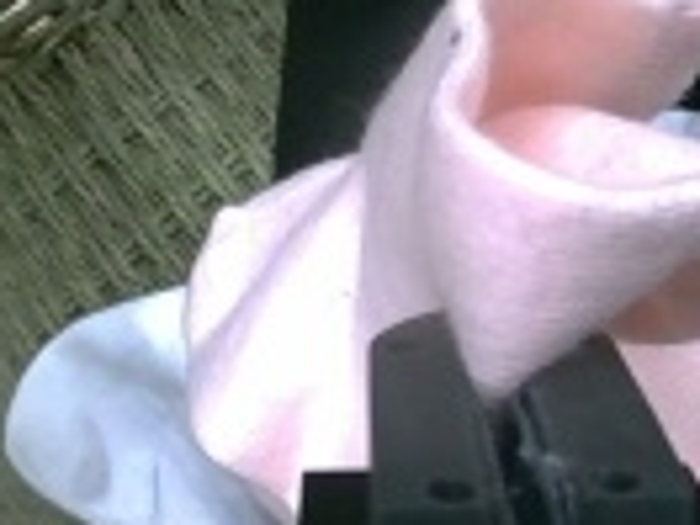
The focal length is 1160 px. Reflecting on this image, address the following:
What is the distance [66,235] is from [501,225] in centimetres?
21.1

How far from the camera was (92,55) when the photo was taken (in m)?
0.304

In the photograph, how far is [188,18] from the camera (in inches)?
11.95

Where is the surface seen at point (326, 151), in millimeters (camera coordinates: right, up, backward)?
(-6, 26, -280)

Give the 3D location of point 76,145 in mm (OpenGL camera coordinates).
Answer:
(-69, 29, -297)

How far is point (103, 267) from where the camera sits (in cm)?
28.5

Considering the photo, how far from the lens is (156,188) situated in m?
0.290

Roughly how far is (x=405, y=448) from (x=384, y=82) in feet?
0.664

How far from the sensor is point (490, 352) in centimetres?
10.3

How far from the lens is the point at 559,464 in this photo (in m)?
0.082

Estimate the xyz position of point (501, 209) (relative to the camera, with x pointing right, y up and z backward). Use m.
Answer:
(0.012, 0.004, -0.094)

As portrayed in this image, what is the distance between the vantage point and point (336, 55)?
28.6 cm

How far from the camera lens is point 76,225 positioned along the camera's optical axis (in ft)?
0.950

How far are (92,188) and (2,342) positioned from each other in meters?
0.044

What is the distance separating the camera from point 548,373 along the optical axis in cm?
10.1
